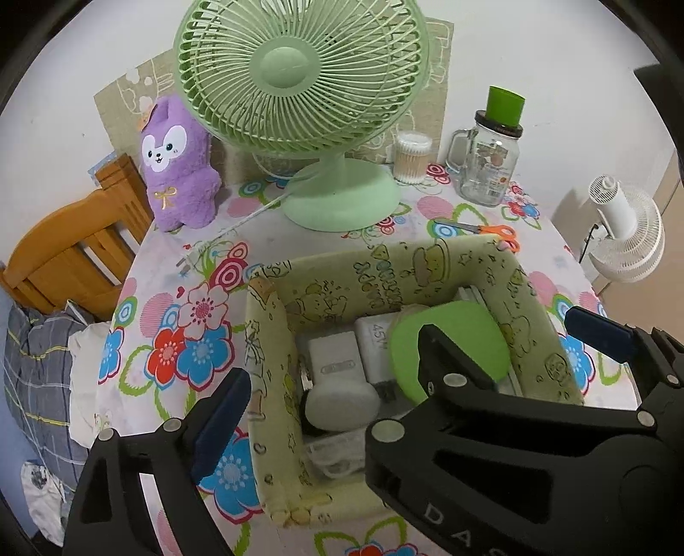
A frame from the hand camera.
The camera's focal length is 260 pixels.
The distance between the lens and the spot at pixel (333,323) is 225 millimeters.
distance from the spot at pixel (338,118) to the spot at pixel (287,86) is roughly 50 millimeters
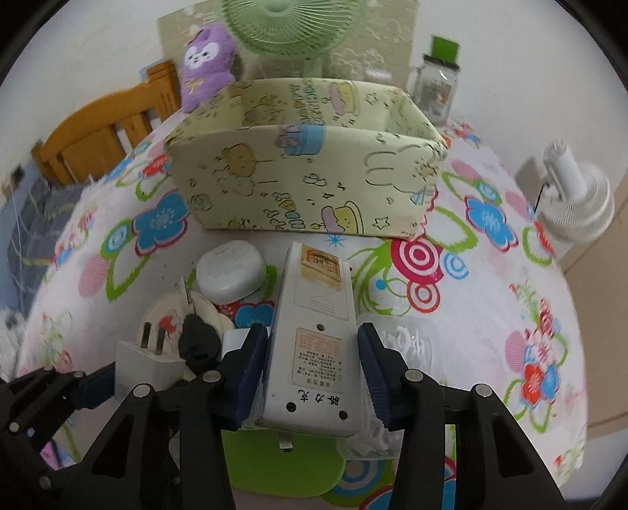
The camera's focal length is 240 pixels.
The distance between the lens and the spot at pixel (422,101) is 335 millimeters.
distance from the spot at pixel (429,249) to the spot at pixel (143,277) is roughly 261 millimeters
